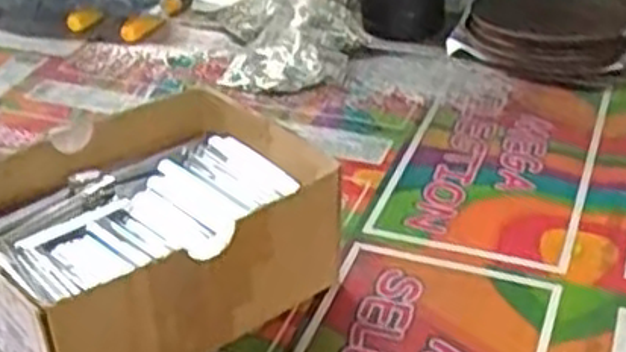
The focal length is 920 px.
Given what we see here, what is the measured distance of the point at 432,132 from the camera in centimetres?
59.4

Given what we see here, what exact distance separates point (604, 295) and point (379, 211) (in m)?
0.129

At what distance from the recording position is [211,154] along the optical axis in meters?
0.481

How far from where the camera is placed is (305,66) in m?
0.645

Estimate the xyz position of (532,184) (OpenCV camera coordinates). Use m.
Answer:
(0.129, 0.005, 0.545)

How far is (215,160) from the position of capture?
0.479m

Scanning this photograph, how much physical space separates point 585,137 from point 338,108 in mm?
160

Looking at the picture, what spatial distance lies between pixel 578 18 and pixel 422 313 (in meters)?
0.324

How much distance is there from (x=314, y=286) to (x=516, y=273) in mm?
104

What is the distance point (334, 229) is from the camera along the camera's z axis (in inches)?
17.60

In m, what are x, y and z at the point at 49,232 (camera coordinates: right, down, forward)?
(-0.130, 0.028, 0.444)

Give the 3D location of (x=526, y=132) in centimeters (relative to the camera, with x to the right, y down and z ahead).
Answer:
(13.6, -2.7, 59.2)

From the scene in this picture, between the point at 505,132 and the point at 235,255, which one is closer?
the point at 235,255

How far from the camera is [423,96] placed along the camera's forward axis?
2.080 feet

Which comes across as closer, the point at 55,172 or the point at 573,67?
the point at 55,172

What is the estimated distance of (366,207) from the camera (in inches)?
20.78

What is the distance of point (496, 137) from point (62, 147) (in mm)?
274

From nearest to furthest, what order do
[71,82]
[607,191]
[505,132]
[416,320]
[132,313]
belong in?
[132,313], [416,320], [607,191], [505,132], [71,82]

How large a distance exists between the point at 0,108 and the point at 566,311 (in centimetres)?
40.0

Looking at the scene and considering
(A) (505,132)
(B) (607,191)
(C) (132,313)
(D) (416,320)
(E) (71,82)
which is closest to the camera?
(C) (132,313)

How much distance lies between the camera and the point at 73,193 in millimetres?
461

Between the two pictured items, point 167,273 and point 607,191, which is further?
point 607,191

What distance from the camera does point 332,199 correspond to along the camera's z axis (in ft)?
1.424
